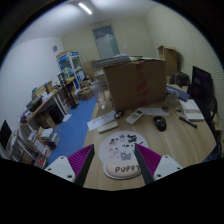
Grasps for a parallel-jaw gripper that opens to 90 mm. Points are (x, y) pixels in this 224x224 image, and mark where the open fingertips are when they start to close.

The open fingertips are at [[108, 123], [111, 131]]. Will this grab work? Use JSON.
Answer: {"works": true}

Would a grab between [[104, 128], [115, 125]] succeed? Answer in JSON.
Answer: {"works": false, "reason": "too_narrow"}

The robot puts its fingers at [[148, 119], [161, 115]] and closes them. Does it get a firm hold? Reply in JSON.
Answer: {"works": false, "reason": "slips"}

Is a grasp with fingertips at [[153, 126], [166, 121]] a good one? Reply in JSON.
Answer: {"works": true}

